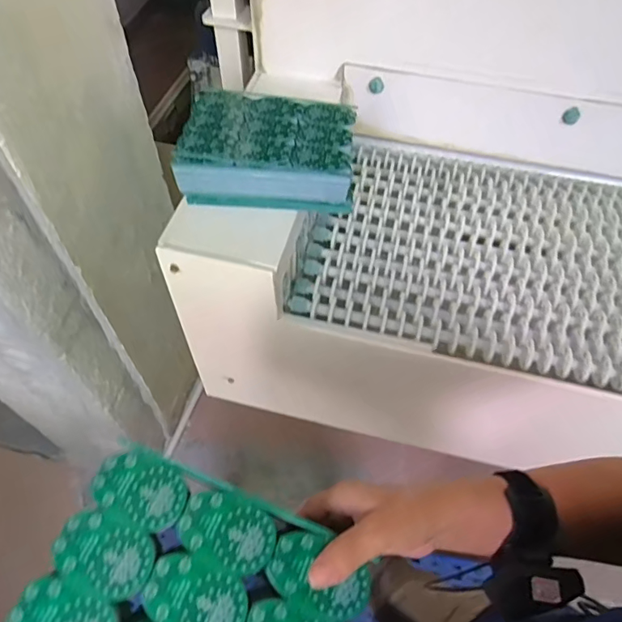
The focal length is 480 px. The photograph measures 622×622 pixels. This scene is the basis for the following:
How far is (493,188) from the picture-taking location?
0.81 metres

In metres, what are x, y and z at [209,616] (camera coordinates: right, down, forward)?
(-0.067, 0.201, 0.314)

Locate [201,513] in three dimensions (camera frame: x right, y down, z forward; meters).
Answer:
(-0.079, 0.146, 0.345)

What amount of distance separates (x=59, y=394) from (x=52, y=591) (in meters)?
0.79

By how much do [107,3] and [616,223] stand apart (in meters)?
0.88

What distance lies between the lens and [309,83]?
30.99 inches

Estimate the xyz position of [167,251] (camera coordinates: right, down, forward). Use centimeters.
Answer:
(-17.4, -7.2, 57.8)

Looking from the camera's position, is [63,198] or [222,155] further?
[63,198]

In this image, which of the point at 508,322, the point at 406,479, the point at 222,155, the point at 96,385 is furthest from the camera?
the point at 406,479

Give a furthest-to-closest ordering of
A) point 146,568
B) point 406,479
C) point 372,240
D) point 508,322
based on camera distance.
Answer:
1. point 406,479
2. point 372,240
3. point 508,322
4. point 146,568

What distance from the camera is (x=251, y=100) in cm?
64.9

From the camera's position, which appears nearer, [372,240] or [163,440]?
[372,240]

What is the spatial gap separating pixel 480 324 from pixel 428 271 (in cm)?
10.6

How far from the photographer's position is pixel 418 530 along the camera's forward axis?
13.78 inches

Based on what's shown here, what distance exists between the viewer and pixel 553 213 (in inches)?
30.38

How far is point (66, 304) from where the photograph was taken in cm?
84.1

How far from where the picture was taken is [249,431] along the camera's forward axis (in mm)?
1448

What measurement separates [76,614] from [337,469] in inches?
46.96

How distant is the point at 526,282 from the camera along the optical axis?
695 millimetres

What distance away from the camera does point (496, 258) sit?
71.4cm

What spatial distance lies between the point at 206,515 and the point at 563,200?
0.75m

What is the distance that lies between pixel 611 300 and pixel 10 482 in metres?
1.91

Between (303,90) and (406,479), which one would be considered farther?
(406,479)
